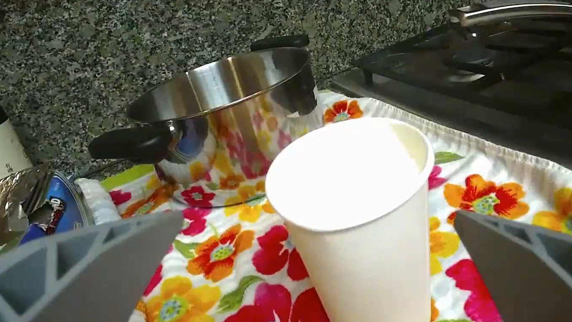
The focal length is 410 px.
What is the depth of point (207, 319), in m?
0.26
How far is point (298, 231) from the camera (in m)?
0.18
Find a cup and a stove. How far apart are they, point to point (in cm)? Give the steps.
Cup: at (345, 187), depth ≈ 22.9 cm
Stove: at (518, 85), depth ≈ 43.7 cm
Offset across the image ≈ 21.5 cm
Depth offset = 43.7 - 22.9 = 20.8 cm
Straight-line distance = √(offset across the image² + depth offset²) = √(21.5² + 20.8²) = 29.9 cm
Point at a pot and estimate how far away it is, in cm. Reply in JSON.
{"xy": [213, 129], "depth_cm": 33.7}
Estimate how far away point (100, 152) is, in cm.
32.7
